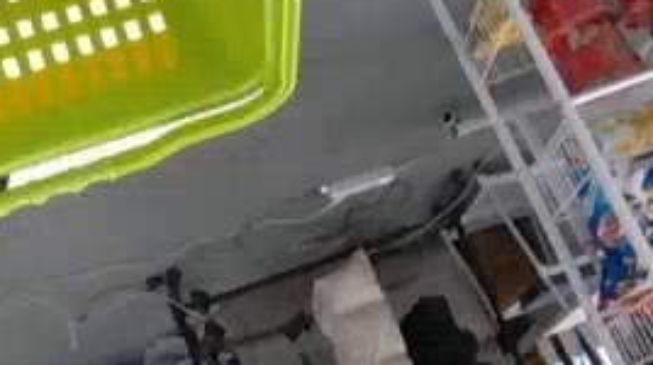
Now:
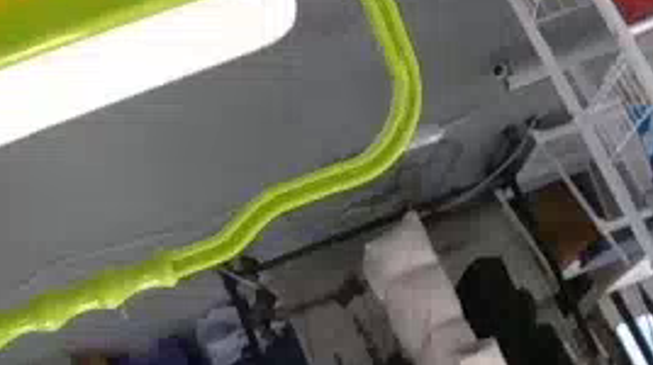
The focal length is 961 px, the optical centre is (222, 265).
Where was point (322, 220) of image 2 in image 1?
[273, 256]
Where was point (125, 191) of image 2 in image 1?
[81, 223]
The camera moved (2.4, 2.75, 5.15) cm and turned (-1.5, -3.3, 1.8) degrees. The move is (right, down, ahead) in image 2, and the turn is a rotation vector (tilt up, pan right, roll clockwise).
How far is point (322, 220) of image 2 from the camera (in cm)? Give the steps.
Same point in image 1: (273, 256)
Lens distortion: small
Without the rotation = (273, 256) rotated by (1.5, 3.3, -1.8) degrees = (328, 228)
Disparity in y = 228 - 220 = 8 px, too small to triangulate
Estimated depth ≈ 351.8 cm
